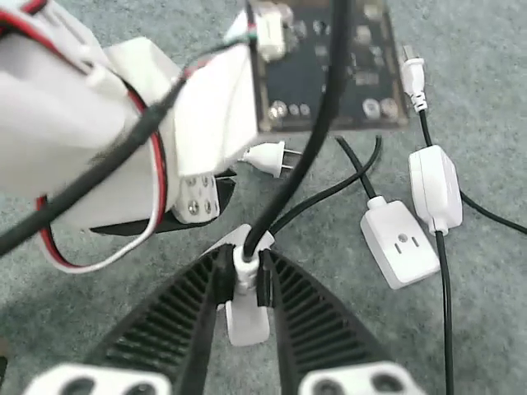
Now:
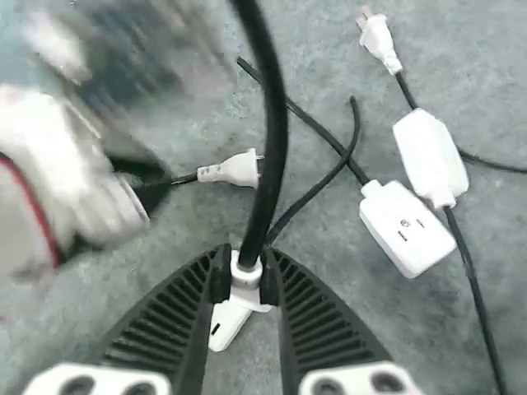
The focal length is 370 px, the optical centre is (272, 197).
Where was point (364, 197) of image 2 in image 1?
[369, 209]
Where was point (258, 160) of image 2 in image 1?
[285, 153]
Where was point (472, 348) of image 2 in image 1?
[433, 363]
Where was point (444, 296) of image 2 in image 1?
[419, 314]
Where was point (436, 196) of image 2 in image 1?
[432, 221]
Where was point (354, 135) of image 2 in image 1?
[372, 155]
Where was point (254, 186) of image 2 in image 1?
[276, 174]
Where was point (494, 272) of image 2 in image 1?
[467, 302]
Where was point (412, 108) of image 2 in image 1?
[427, 144]
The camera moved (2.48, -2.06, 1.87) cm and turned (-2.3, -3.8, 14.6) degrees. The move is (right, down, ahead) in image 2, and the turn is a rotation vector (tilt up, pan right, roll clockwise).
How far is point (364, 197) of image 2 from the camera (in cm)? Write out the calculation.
Match in image 1: (369, 209)
Lens distortion: small
With the camera's turn undone = (369, 209) rotated by (2.3, 3.8, -14.6) degrees = (394, 166)
Disparity in y = 166 - 197 = -31 px
Pixels from centre = 166 - 197 = -31 px
Depth = (focal length * move down - pixels from centre * move ahead) / disparity = (370 * (-2.06) - (-31) * 1.87) / (-31) = (-762.2 - (-57.97)) / (-31) = -704.23 / (-31) = 22.7 cm
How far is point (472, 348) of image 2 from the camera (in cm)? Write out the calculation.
Match in image 1: (433, 363)
Lens distortion: small
With the camera's turn undone = (433, 363) rotated by (2.3, 3.8, -14.6) degrees = (496, 301)
Disparity in y = 301 - 348 = -47 px
Pixels from centre = 301 - 197 = 104 px
Depth = (focal length * move down - pixels from centre * move ahead) / disparity = (370 * (-2.06) - 104 * 1.87) / (-47) = (-762.2 - 194.48) / (-47) = -956.68 / (-47) = 20.4 cm
